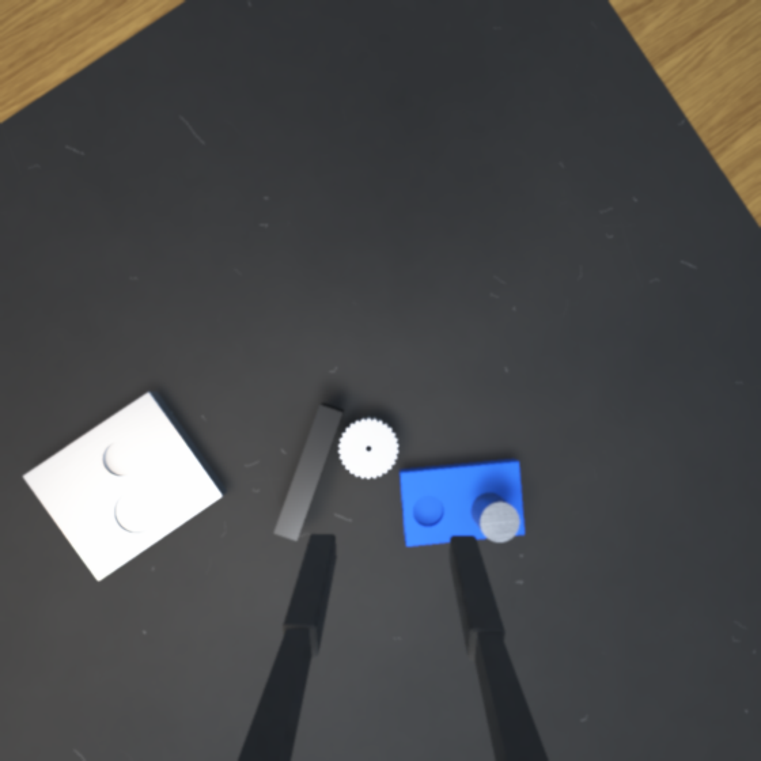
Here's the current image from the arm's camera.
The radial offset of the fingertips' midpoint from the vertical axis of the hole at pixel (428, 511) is 5 centimetres.
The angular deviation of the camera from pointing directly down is 3 deg.
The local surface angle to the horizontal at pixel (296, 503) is 0 deg.
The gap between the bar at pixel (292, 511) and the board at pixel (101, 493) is 4 centimetres.
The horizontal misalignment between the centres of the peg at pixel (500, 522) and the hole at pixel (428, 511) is 4 centimetres.
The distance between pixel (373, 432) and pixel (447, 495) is 7 centimetres.
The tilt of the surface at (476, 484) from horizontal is 0 deg.
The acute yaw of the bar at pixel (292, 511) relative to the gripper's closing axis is 70 deg.
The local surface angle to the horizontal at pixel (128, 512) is 0 deg.
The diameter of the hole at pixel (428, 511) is 2 centimetres.
